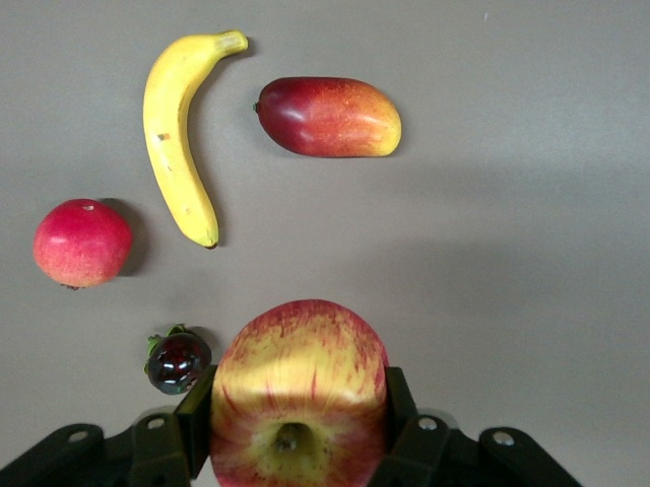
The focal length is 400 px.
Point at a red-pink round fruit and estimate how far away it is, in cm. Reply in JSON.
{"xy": [82, 238], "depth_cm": 33.2}
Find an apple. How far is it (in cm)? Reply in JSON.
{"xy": [299, 416], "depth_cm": 11.7}
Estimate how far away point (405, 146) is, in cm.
36.4
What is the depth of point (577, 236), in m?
0.38
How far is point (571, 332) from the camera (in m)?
0.40
